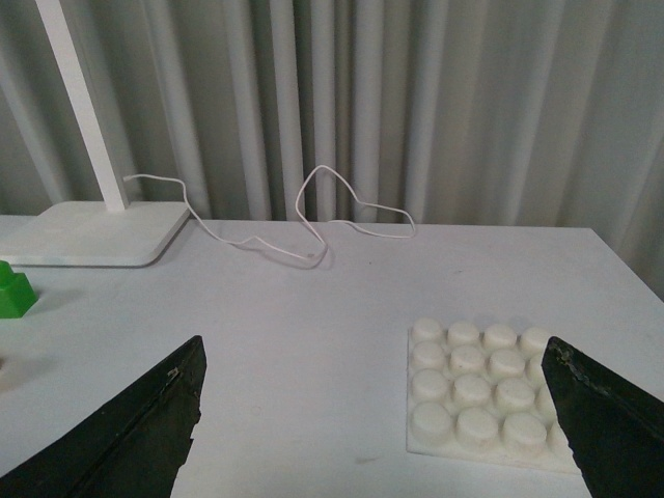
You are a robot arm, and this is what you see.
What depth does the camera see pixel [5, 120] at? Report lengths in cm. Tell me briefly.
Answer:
Depth: 61.0 centimetres.
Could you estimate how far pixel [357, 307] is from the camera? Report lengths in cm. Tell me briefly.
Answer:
The camera is 43.4 centimetres from pixel [357, 307].
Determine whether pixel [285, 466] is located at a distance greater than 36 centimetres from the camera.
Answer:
Nope.
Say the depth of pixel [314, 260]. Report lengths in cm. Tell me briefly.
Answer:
About 51.1 centimetres.
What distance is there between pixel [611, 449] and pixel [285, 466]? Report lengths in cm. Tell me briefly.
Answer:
It comes to 25.0 centimetres.
